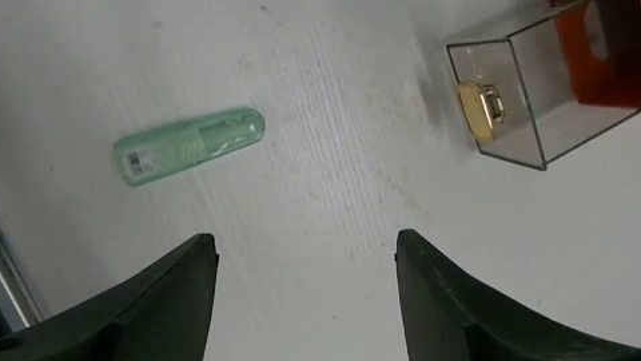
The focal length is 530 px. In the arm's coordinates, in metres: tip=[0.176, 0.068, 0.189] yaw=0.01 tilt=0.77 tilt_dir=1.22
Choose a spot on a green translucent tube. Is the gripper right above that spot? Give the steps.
Green translucent tube: at (148, 157)
Where the gripper would land: (221, 161)
Gap right in the picture ≈ -0.041 m
Gap up in the picture ≈ 0.005 m
Picture right, in the arm's axes = (cos(yaw), sin(yaw)) = (cos(0.01), sin(0.01)) = (1.000, 0.010)
Picture up, in the arm's axes = (-sin(yaw), cos(yaw)) = (-0.010, 1.000)
Move = gap right × picture right + gap up × picture up = -0.041 × (1.000, 0.010) + 0.005 × (-0.010, 1.000) = (-0.041, 0.005) m
Goal = tip + move = (0.176, 0.068) + (-0.041, 0.005) = (0.135, 0.073) m
Length of the move = √((-0.041)² + 0.005²) = 0.041 m
Lined up (within 0.02 m)? 0.041 ≥ 0.02, so no
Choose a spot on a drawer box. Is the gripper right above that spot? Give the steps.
Drawer box: at (557, 76)
Where the gripper would land: (221, 161)
Gap right in the picture ≈ 0.237 m
Gap up in the picture ≈ 0.049 m
Picture right, in the arm's axes = (cos(yaw), sin(yaw)) = (cos(0.01), sin(0.01)) = (1.000, 0.010)
Picture up, in the arm's axes = (-sin(yaw), cos(yaw)) = (-0.010, 1.000)
Move = gap right × picture right + gap up × picture up = 0.237 × (1.000, 0.010) + 0.049 × (-0.010, 1.000) = (0.237, 0.051) m
Goal = tip + move = (0.176, 0.068) + (0.237, 0.051) = (0.413, 0.119) m
Length of the move = √(0.237² + 0.051²) = 0.242 m
Lined up (within 0.02 m)? 0.242 ≥ 0.02, so no
